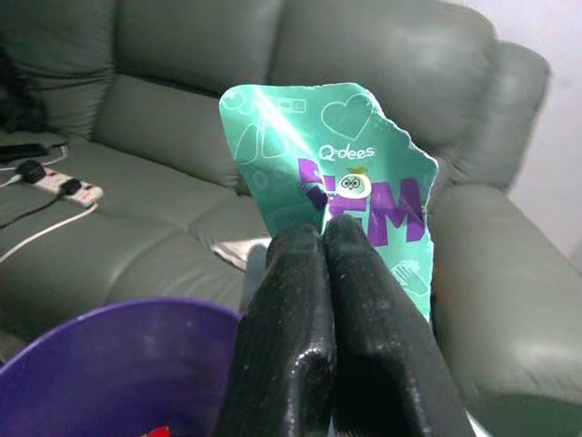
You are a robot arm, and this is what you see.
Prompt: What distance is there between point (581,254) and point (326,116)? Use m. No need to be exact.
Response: ~1.36 m

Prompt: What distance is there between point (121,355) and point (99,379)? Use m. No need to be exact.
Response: ~0.03 m

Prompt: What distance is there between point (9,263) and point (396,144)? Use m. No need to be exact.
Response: ~0.81 m

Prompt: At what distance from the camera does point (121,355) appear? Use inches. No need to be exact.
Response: ~17 in

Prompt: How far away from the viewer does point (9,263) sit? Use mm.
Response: ~694 mm

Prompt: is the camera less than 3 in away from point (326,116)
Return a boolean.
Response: false

